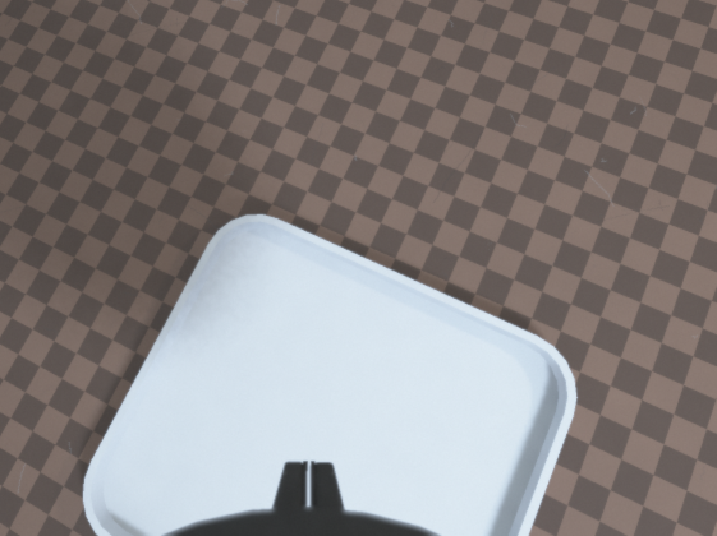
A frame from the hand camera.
The camera is separated from the tray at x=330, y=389 by 249 millimeters.
From the hand's current position, the spot at x=660, y=107 is to the right.
In the gripper's forward direction, the gap from the tips to the spot at x=660, y=107 measures 145 millimeters.
